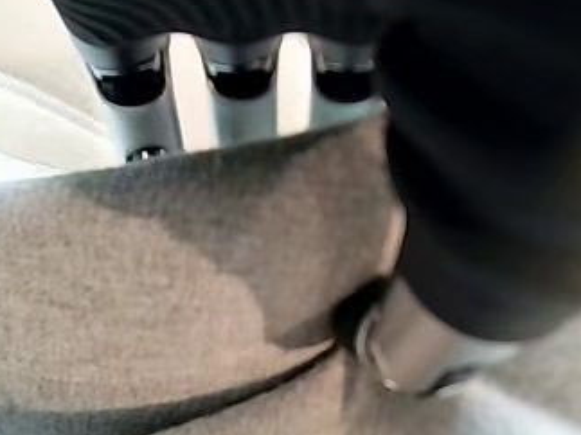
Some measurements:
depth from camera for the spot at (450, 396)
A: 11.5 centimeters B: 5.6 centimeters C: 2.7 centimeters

A

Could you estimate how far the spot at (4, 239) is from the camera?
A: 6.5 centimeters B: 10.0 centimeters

B

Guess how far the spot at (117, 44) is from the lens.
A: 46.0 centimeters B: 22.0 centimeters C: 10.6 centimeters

C

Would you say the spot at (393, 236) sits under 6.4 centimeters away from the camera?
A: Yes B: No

B

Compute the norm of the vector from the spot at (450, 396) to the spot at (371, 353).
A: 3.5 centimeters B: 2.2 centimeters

B

